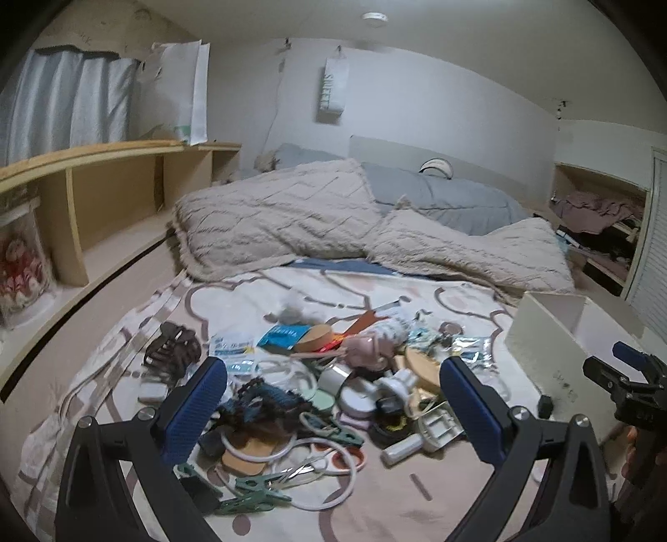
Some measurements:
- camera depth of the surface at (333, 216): 0.736 meters.
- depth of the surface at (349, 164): 0.853 meters.
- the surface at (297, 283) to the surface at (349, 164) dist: 0.555 meters.
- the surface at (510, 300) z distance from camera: 0.548 meters.
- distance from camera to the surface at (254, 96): 1.006 meters.
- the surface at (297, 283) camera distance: 0.536 meters.
